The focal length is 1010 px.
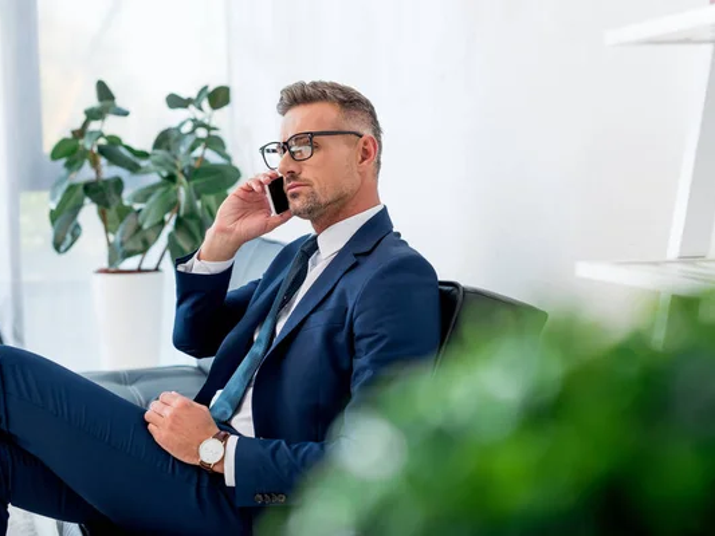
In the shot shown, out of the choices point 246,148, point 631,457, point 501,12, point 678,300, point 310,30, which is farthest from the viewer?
point 246,148

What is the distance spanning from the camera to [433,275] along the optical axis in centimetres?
177

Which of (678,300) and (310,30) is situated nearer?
(678,300)

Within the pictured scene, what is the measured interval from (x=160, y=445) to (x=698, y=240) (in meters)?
0.93

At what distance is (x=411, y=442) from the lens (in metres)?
0.21

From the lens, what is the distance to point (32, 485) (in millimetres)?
1782

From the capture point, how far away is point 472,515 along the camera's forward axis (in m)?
0.20

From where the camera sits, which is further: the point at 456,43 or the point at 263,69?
the point at 263,69

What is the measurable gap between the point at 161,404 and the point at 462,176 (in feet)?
3.51

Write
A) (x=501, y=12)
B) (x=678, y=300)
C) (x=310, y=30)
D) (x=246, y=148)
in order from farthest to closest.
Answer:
(x=246, y=148) → (x=310, y=30) → (x=501, y=12) → (x=678, y=300)

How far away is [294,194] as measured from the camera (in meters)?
2.01

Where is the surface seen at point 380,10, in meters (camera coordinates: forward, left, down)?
(2.98, -0.07, -0.76)

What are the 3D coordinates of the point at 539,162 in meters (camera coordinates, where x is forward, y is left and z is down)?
(2.12, -0.38, -0.22)

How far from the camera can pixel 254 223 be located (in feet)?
7.01

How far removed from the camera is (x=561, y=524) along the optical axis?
203 mm

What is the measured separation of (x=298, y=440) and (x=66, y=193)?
2.57 meters

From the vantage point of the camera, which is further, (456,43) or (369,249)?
(456,43)

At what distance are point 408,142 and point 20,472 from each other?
4.72ft

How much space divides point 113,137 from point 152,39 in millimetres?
774

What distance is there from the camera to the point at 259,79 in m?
4.27

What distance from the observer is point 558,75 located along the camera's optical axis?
2030mm

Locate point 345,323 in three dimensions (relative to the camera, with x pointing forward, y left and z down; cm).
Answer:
(174, 2, 10)

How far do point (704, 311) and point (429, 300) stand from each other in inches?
59.1
